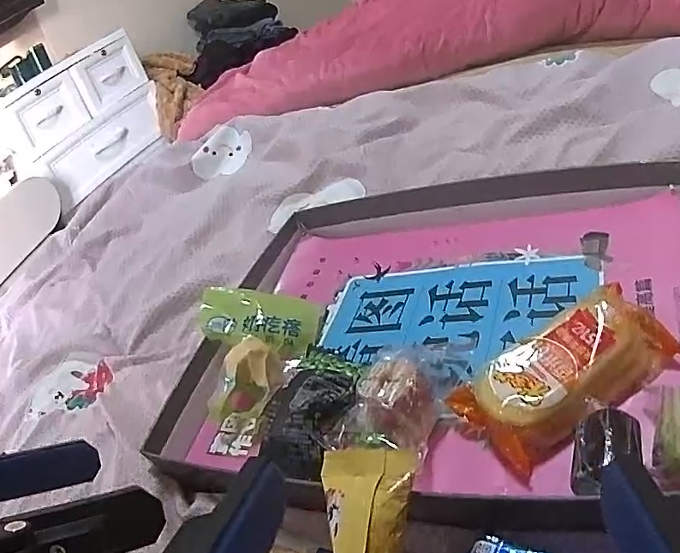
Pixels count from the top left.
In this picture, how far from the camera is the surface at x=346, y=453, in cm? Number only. 19.5
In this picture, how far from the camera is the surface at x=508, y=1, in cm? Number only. 64.5
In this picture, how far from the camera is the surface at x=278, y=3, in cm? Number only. 266.1
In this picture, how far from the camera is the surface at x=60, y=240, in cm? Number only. 61.6
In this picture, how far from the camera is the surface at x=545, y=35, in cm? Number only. 64.1
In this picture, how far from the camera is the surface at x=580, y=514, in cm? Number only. 15.6
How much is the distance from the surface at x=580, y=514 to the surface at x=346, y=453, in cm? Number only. 9.1
